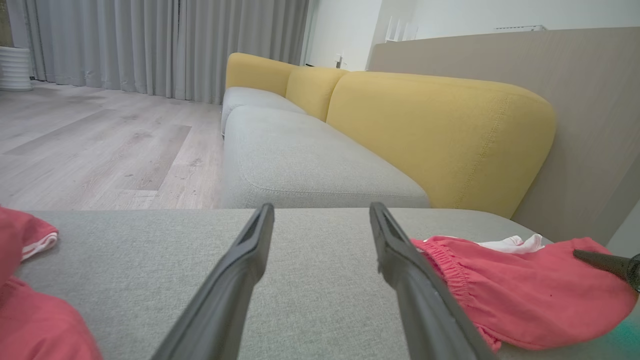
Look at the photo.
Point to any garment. (525, 285)
